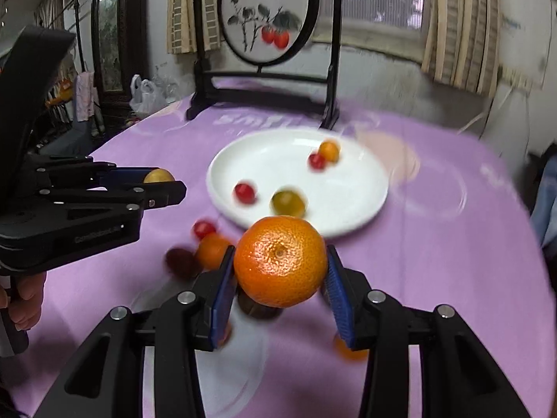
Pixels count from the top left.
Question: If the gripper picked up the orange fruit seen at [280, 257], would it bring it closer to the camera or farther from the camera to place it at the white plate seen at [345, 195]?
Answer: farther

Question: Quick check: is the orange fruit seen at [280, 257] narrow enough for fingers that open to 9.6 cm?
Answer: yes

